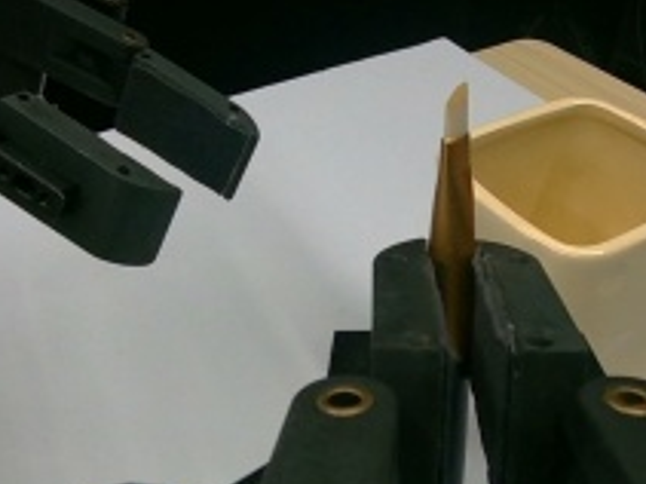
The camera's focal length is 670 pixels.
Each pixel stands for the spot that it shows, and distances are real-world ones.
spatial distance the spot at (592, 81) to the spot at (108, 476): 18.5 inches.
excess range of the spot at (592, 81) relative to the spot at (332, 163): 3.8 inches.
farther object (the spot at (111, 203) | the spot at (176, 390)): The spot at (176, 390).
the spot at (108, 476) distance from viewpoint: 11.1 inches.
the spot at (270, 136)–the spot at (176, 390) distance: 8.7 inches.
